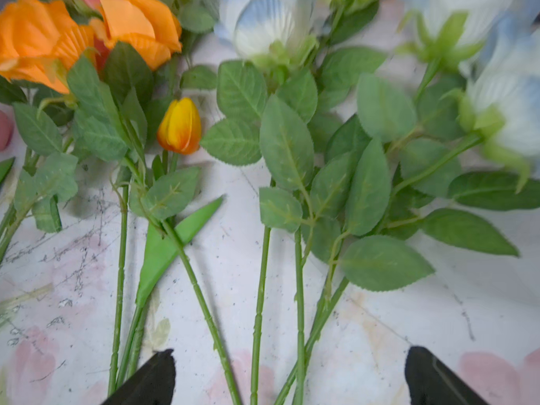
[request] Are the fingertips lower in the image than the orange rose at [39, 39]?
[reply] Yes.
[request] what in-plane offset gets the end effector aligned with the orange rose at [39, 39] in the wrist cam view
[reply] Move 7.4 in left and 4.3 in up to align with the orange rose at [39, 39].
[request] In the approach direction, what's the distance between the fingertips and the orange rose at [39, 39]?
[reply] 6.5 in.
